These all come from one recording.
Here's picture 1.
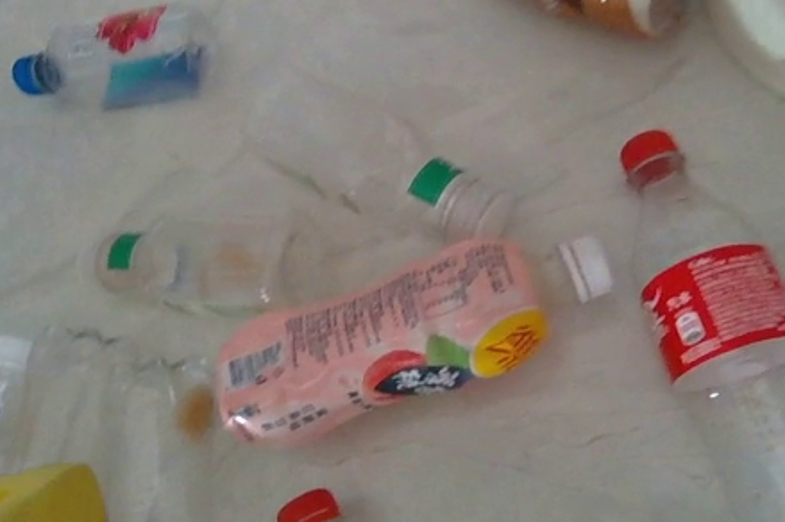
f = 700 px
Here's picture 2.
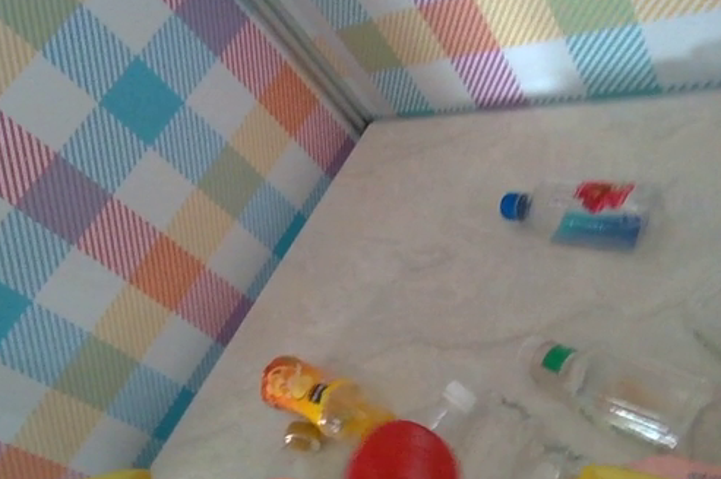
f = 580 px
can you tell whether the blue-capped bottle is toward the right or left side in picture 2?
Right.
